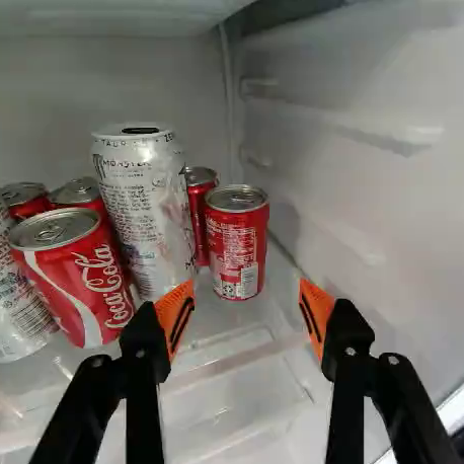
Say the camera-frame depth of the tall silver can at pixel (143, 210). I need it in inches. 7.1 inches
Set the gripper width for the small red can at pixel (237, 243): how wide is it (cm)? 5.4 centimeters
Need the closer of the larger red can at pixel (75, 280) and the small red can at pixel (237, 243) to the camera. The larger red can
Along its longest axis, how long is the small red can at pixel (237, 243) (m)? 0.112 meters
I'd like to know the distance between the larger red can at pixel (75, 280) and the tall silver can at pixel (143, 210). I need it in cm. 6.5 centimeters
